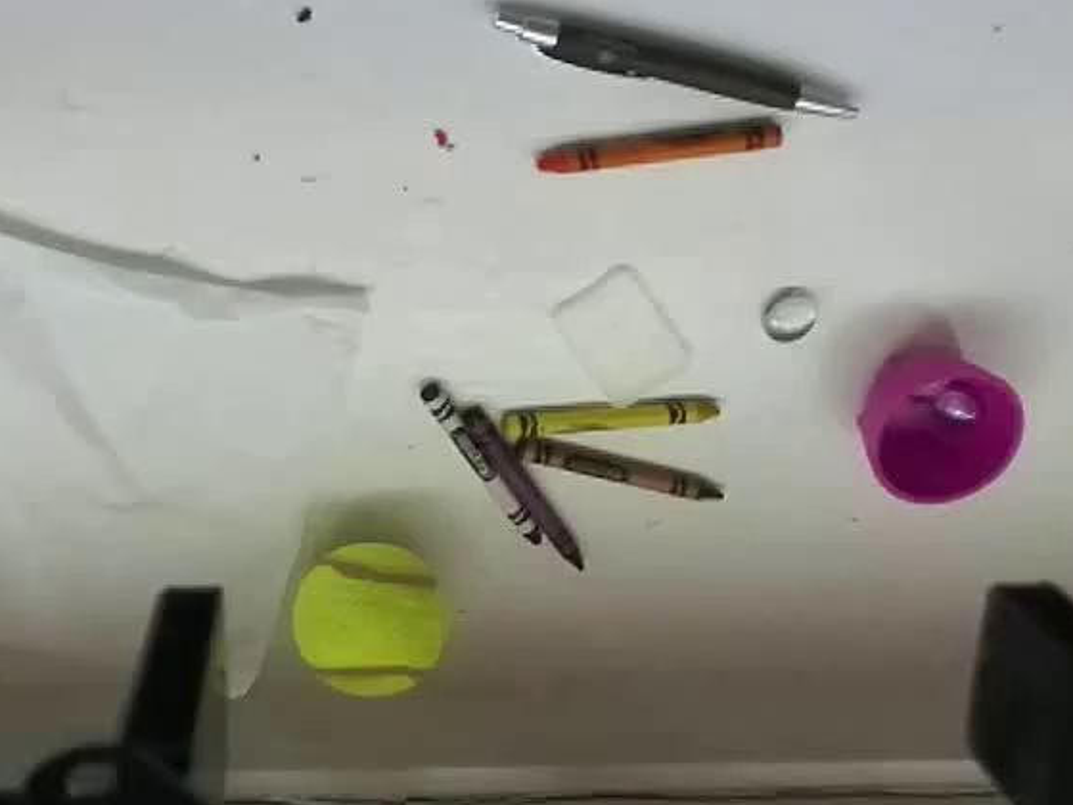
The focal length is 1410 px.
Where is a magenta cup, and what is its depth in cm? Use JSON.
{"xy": [939, 414], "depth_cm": 55.3}
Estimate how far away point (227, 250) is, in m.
0.53
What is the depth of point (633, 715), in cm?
65.5
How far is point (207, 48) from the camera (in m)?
0.49
